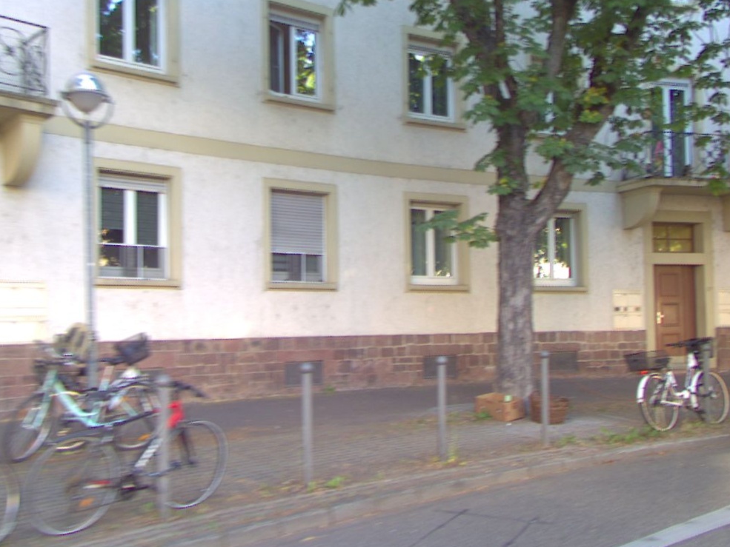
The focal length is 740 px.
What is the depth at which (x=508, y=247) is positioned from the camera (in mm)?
10633

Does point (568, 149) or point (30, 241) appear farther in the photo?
point (568, 149)

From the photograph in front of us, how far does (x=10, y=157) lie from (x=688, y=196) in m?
14.1

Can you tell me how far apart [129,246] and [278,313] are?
2750 millimetres

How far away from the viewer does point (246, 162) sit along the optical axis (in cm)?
1186

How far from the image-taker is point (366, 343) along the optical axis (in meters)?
13.1

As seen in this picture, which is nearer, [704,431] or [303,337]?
[704,431]

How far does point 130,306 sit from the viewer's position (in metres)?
10.4

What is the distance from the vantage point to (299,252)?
12.6 meters

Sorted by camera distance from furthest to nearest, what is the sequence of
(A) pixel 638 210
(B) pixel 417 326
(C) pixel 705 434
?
(A) pixel 638 210
(B) pixel 417 326
(C) pixel 705 434

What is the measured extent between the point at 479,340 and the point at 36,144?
8935 millimetres

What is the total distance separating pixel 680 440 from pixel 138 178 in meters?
7.86

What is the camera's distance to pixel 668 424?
954 centimetres

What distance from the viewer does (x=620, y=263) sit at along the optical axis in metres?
16.3

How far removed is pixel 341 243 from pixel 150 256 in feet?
11.5

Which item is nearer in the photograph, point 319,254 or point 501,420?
point 501,420

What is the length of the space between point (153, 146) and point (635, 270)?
10678 mm

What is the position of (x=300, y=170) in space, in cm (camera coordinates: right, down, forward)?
(-112, -167, 1250)

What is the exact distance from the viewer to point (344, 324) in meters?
13.0

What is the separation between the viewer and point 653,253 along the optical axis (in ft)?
55.0

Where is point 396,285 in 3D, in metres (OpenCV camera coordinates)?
(0.54, 0.22, 13.63)

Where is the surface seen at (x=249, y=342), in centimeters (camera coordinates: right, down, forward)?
(-187, 106, 1168)

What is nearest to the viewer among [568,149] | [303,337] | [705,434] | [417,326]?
[705,434]
